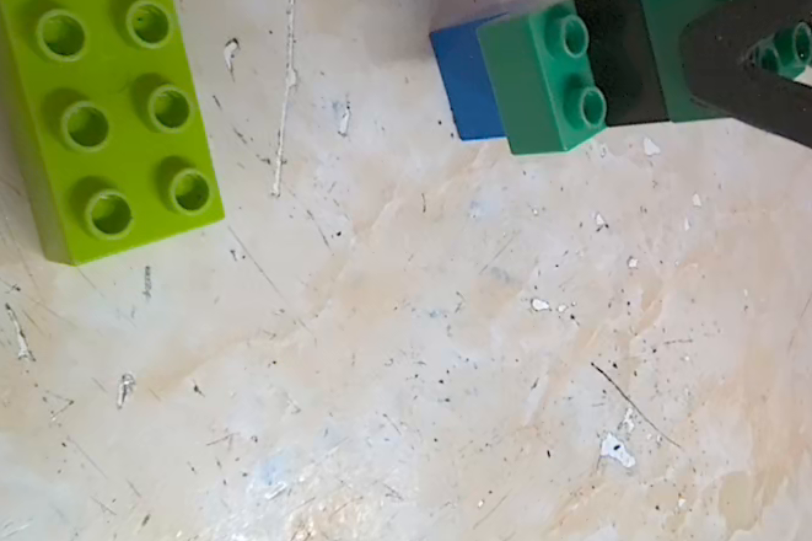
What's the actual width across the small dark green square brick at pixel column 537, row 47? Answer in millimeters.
It's about 23 millimetres across.
